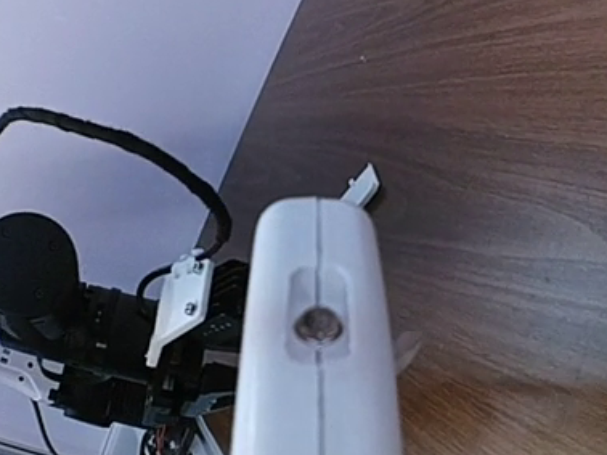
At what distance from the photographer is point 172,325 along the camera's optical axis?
0.947 ft

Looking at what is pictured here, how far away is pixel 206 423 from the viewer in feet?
1.76

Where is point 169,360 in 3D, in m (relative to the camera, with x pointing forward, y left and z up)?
(0.315, 0.080, -0.080)

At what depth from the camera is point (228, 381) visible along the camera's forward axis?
323 millimetres

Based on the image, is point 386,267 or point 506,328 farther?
point 386,267

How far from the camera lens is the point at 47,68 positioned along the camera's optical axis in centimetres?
70.4

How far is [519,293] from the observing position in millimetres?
274

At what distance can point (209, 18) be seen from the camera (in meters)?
0.79

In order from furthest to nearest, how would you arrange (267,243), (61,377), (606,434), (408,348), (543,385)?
(61,377) → (408,348) → (543,385) → (606,434) → (267,243)

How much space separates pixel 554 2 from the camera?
31.7cm

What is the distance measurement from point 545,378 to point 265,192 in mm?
430

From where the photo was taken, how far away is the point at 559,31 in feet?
1.01

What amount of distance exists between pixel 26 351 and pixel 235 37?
2.065 feet

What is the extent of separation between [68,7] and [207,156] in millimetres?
312

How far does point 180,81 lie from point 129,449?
1.789ft

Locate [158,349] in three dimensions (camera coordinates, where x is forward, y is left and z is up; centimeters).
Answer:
(30.3, 8.4, -7.1)

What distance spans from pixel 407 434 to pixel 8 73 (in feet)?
2.30

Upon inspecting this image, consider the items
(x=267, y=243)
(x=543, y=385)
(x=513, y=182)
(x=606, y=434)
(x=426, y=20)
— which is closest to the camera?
(x=267, y=243)

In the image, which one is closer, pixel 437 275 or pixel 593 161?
pixel 593 161

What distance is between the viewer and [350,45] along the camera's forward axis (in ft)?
1.88

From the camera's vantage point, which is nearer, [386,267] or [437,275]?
[437,275]

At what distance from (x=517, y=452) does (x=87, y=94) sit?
71.4cm

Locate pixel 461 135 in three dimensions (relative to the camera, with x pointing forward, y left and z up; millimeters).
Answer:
(361, -109, 62)
